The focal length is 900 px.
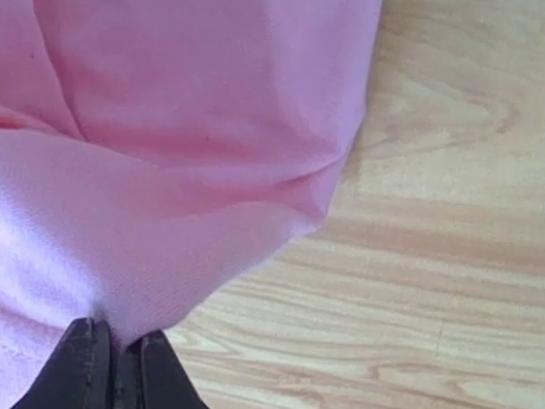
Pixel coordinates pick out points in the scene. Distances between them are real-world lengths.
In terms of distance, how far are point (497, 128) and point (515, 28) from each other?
27 mm

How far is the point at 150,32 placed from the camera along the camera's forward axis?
0.811 feet

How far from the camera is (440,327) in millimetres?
277

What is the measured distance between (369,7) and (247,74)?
3.6cm

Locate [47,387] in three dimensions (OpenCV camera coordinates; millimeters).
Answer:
(-28, 23, 107)

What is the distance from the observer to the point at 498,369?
0.279m

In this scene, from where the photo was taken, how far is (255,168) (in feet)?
0.823

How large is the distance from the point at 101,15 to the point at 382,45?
77 mm

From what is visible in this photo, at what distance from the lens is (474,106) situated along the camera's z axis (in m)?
0.240

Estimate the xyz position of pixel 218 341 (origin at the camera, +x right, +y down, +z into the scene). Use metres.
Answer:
(-0.019, 0.047, 0.306)

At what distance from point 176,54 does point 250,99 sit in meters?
0.024

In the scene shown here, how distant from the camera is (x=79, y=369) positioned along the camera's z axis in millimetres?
113

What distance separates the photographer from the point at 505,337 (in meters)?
0.272

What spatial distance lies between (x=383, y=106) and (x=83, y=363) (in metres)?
0.149

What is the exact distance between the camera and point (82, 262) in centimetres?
13.9

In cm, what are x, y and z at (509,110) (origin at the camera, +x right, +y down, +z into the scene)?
(5.8, -2.3, 23.9)

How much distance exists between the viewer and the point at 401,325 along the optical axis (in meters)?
0.281
